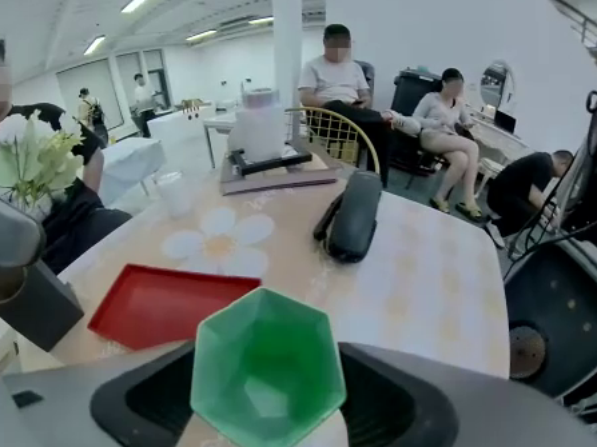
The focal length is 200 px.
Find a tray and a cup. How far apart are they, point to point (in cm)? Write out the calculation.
Tray: pixel (151, 307), depth ≈ 21.4 cm
Cup: pixel (174, 191), depth ≈ 31.5 cm
Offset across the image ≈ 16.4 cm
Depth offset = 31.5 − 21.4 = 10.1 cm
Straight-line distance = √(offset across the image² + depth offset²) = √(16.4² + 10.1²) = 19.3 cm
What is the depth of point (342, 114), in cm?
103.6
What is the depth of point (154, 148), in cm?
152.5
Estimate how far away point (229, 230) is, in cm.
31.4
